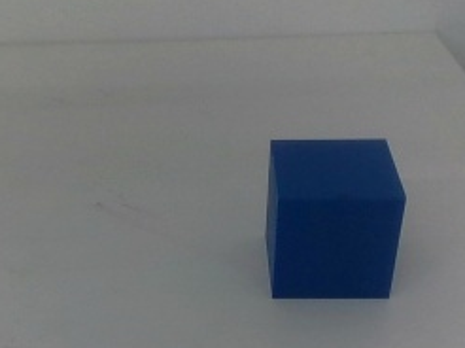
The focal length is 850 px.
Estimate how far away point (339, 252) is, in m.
0.36
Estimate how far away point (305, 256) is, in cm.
35.8
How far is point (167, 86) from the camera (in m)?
0.55
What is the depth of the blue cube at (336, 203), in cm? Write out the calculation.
True span ≈ 6.9 cm
Edges: (336, 140), (336, 297)
Span in pixels = 297 − 140 = 157 px
Depth = focal length × true span / span in pixels = 850 × 6.9 / 157 = 37.4 cm
